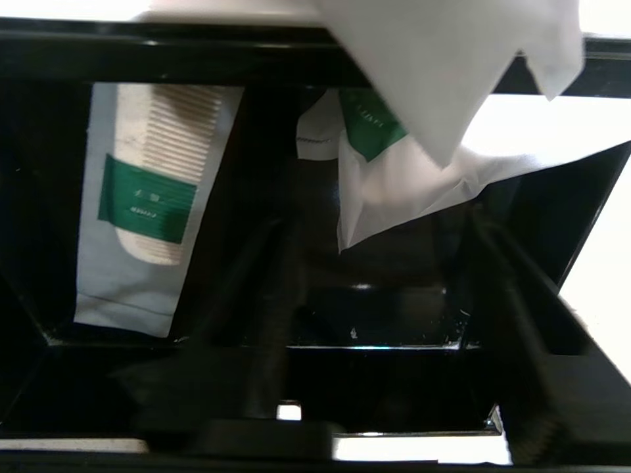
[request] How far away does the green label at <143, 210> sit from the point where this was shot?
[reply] About 14.9 centimetres
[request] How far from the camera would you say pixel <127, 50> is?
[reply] About 7.4 centimetres
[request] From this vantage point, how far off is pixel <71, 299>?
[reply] About 18.8 centimetres
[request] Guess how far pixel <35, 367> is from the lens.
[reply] About 19.7 centimetres
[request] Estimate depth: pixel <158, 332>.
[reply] About 19.9 centimetres
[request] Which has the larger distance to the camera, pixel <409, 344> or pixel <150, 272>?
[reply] Pixel <409, 344>
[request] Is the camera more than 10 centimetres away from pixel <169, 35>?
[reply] No
